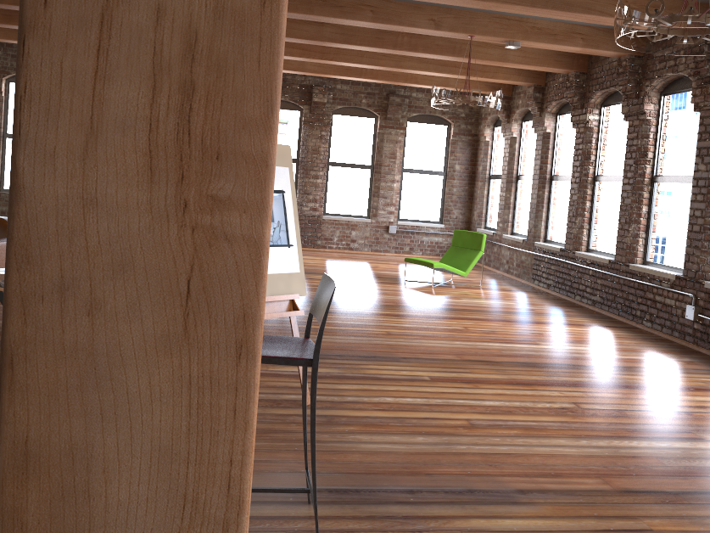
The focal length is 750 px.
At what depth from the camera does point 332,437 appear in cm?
407

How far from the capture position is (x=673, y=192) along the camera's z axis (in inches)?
324

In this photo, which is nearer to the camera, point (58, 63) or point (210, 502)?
point (58, 63)

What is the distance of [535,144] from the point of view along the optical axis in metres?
11.8

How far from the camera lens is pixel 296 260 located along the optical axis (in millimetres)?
4646

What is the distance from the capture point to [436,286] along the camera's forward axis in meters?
10.6

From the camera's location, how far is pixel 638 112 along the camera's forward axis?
342 inches

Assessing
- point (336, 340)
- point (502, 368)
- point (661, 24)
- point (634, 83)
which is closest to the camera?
point (661, 24)

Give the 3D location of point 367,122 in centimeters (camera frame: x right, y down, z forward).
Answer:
(25, -283, 1468)

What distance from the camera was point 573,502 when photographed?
3.45m

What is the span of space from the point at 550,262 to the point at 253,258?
10.5 m

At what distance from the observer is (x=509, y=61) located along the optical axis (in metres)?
9.84

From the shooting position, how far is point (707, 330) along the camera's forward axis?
7.25 meters

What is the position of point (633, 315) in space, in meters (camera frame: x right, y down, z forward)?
(3.22, 0.56, 8.64)

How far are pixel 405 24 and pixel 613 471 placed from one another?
571cm

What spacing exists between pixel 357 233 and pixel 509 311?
6.19 m

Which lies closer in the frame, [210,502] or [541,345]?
[210,502]

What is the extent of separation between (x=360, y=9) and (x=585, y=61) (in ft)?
12.0

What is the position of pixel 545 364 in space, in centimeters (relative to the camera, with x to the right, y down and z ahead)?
(158, 81, 622)

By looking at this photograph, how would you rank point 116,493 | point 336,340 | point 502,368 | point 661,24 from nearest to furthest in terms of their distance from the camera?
point 116,493 < point 661,24 < point 502,368 < point 336,340

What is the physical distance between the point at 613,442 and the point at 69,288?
4.03 metres

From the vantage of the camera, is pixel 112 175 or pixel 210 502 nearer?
pixel 112 175

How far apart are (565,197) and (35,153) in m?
10.8
